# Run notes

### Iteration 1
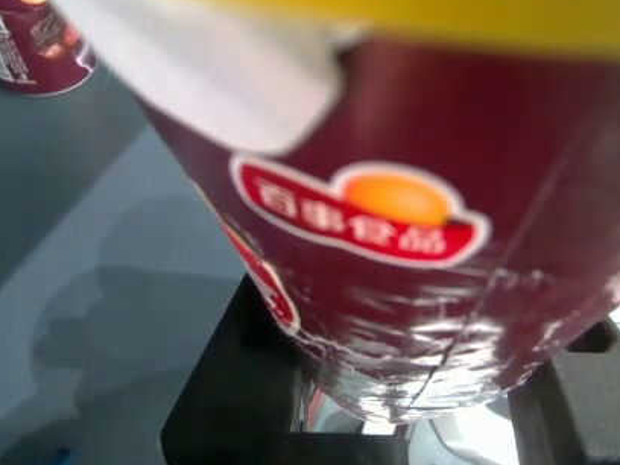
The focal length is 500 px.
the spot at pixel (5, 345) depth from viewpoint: 24.2cm
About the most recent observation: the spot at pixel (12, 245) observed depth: 26.6cm
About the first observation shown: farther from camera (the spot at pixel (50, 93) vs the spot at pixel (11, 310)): The spot at pixel (50, 93)

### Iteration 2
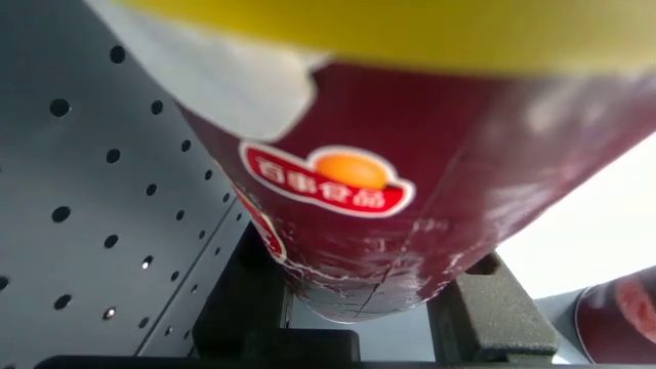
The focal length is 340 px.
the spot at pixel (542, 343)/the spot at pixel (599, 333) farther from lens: The spot at pixel (599, 333)
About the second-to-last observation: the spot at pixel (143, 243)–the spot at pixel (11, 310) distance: 6.6cm
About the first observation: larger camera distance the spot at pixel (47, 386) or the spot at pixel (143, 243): The spot at pixel (143, 243)
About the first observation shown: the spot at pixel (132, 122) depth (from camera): 31.5cm
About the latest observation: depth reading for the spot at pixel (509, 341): 6.8cm
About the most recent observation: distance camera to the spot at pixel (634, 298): 20.3cm
